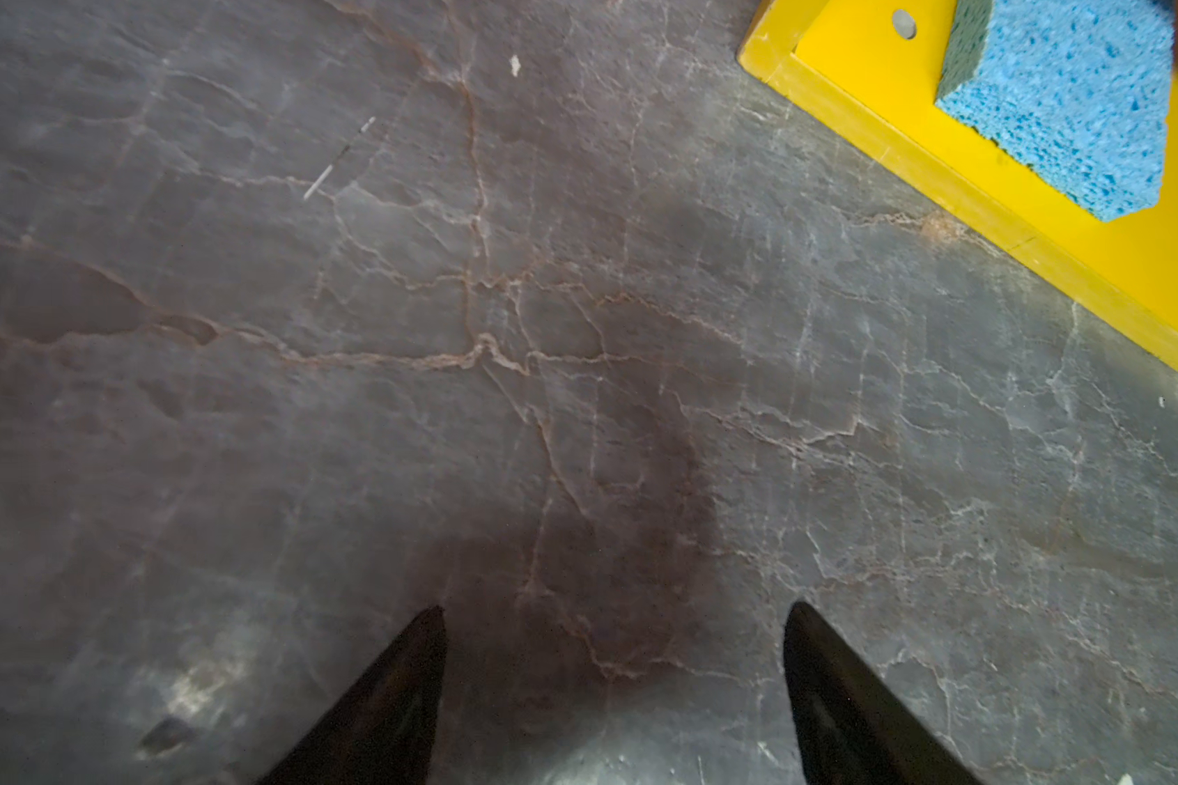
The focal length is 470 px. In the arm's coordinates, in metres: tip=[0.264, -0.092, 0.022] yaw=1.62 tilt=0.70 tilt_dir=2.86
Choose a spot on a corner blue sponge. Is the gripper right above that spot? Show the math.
Corner blue sponge: at (1059, 58)
Spot straight below the gripper: (592, 611)
Gap right in the image ≈ 0.141 m
Gap up in the image ≈ 0.145 m
Image right, in the arm's axes = (cos(yaw), sin(yaw)) = (cos(1.62), sin(1.62)) = (-0.049, 0.999)
Image up, in the arm's axes = (-sin(yaw), cos(yaw)) = (-0.999, -0.049)
Move = gap right · image right + gap up · image up = 0.141 · (-0.049, 0.999) + 0.145 · (-0.999, -0.049) = (-0.152, 0.134) m
Goal = tip + move = (0.264, -0.092) + (-0.152, 0.134) = (0.112, 0.042) m
Length of the move = √((-0.152)² + 0.134²) = 0.203 m
Lined up (within 0.02 m)? 0.203 ≥ 0.02, so no
